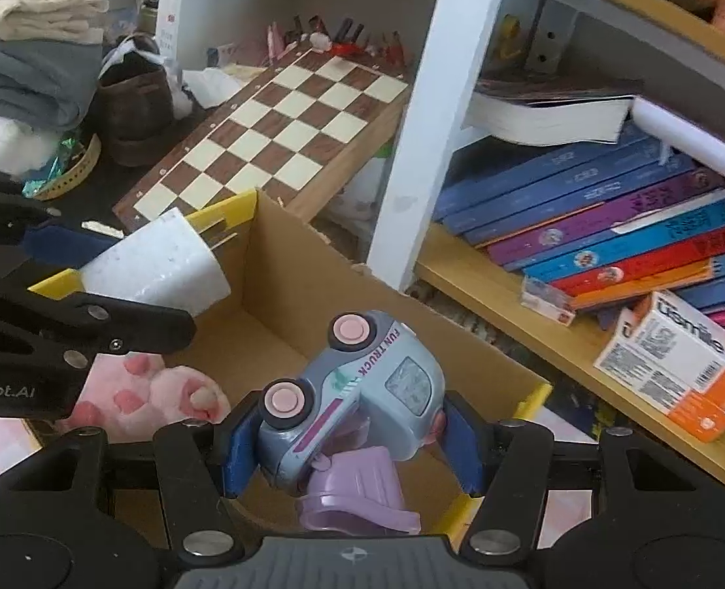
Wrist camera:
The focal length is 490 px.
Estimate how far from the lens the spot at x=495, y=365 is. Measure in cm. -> 27.1 centimeters
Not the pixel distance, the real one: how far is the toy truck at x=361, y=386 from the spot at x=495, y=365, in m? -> 0.169 meters
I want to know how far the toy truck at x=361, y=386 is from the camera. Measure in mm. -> 122 millimeters
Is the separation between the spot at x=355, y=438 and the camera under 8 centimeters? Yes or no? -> no
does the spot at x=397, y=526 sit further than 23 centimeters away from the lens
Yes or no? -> no
